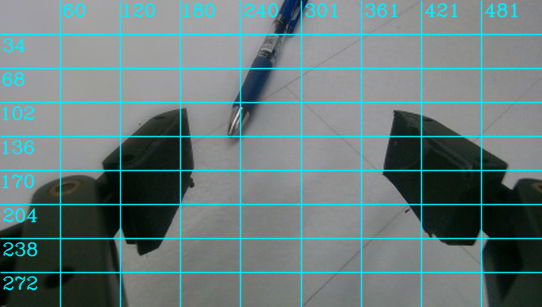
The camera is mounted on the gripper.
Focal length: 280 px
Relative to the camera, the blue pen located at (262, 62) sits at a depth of 16.2 centimeters.
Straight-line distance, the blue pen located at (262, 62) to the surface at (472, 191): 12.4 centimeters.
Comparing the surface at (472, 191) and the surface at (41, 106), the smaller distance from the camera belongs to the surface at (472, 191).
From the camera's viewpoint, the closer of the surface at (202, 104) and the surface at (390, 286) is the surface at (390, 286).
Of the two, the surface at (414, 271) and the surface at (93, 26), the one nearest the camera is the surface at (414, 271).
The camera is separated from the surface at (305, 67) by 17.4 centimeters.
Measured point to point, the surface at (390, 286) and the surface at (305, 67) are 12.8 centimeters apart.
